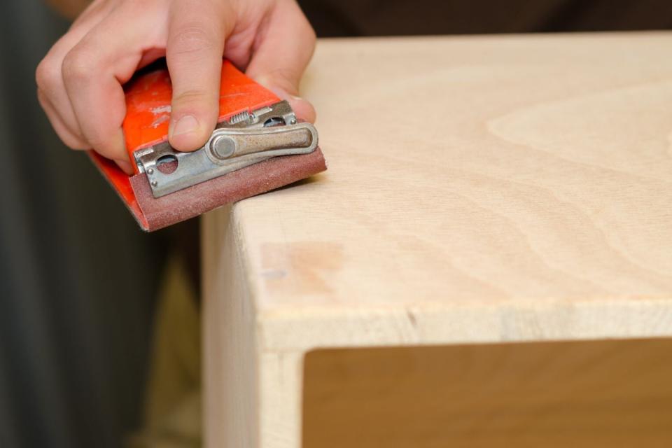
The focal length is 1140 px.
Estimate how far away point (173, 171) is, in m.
0.481
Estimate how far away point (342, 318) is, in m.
0.392
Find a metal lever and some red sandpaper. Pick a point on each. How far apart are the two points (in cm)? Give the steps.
Metal lever: pixel (227, 149), depth ≈ 47.5 cm
Red sandpaper: pixel (222, 188), depth ≈ 47.5 cm
Gap in the image plane ≈ 1.6 cm
Depth gap = 47.5 − 47.5 = 0.0 cm
Straight-line distance = √(gap in the image plane² + depth gap²) = √(1.6² + 0.0²) = 1.6 cm
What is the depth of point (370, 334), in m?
0.396
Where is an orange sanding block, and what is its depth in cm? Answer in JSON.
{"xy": [217, 165], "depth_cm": 48.0}
